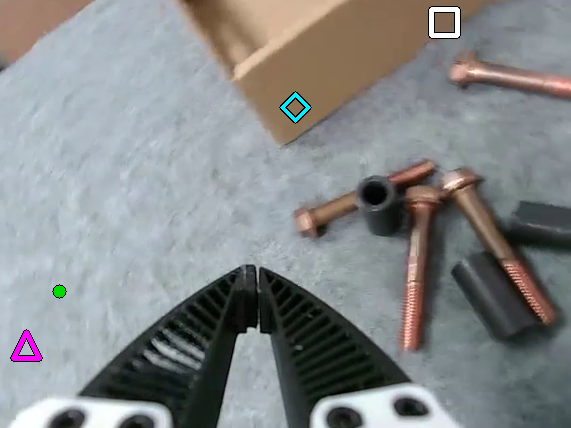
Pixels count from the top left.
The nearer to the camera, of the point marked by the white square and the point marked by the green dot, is the point marked by the white square.
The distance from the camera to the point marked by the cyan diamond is 23 centimetres.
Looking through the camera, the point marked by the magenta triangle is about 30 centimetres away.
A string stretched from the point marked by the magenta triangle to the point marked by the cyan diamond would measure 26 centimetres.
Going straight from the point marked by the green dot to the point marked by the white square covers 31 centimetres.
